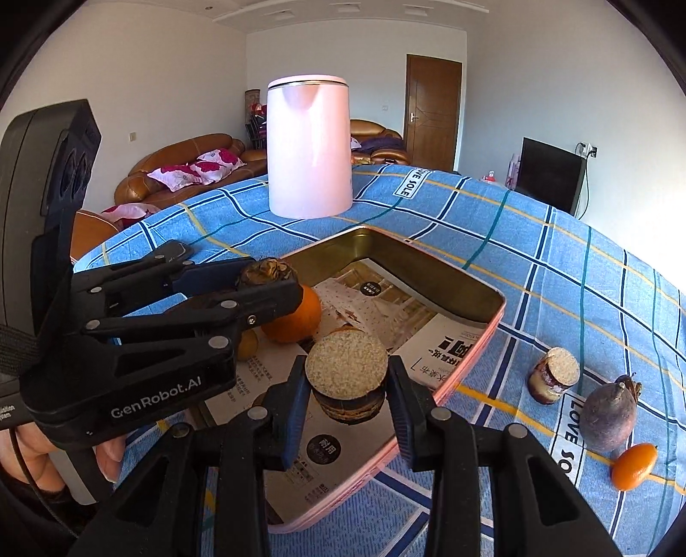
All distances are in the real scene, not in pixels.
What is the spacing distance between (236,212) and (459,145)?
14.185ft

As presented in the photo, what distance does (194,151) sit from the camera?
7.172 ft

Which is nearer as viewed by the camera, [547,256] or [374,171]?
[547,256]

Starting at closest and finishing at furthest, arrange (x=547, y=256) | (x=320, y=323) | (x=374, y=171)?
1. (x=320, y=323)
2. (x=547, y=256)
3. (x=374, y=171)

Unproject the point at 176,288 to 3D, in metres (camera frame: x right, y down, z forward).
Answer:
(-0.096, -0.004, 0.127)

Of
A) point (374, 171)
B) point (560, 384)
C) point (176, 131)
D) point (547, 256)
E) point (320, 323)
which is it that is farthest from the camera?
point (176, 131)

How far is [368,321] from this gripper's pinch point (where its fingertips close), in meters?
0.081

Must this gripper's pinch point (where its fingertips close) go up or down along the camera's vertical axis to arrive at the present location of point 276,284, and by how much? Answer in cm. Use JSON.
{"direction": "up", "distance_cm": 4.2}

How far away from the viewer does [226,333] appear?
92 millimetres

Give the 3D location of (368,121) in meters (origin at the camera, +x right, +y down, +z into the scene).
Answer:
(0.343, -2.637, 3.352)

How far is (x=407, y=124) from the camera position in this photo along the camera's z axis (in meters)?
3.407

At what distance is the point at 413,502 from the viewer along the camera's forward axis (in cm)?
10.1

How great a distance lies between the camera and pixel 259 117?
3087 mm

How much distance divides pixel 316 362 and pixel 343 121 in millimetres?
342

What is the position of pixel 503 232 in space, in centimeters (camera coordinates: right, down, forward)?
(22.1, -8.8, 31.5)

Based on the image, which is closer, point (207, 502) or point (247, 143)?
point (207, 502)

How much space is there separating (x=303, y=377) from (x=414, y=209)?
1.140 ft

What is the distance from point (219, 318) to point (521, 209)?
0.411 metres

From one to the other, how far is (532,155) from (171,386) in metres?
2.146

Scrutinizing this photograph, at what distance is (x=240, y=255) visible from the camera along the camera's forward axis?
28.0 cm

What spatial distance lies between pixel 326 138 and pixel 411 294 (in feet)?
0.803

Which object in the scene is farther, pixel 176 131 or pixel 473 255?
pixel 176 131

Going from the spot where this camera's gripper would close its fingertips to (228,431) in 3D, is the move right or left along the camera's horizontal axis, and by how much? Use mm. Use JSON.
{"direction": "left", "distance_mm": 35}

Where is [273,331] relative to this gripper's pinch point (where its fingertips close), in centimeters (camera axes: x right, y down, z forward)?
(-5.2, -1.1, 4.8)

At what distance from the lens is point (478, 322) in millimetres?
188

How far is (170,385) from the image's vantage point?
0.206 feet

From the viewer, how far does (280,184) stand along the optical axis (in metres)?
0.355
